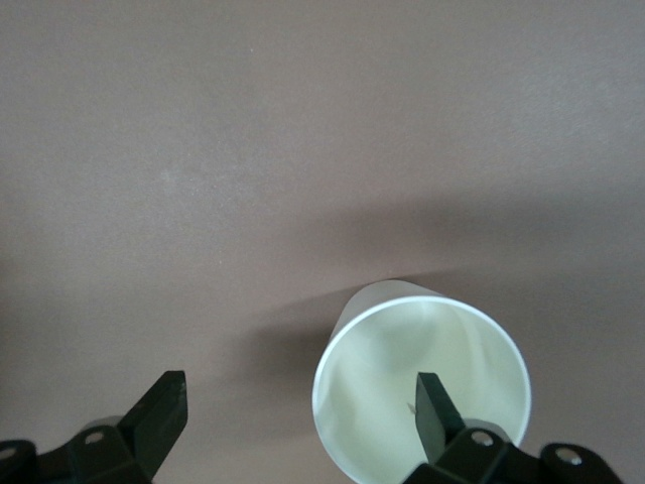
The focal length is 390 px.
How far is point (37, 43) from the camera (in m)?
0.207
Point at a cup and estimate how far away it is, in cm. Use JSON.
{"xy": [399, 330], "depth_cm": 21.7}
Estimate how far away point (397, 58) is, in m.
0.205
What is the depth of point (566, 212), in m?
0.211
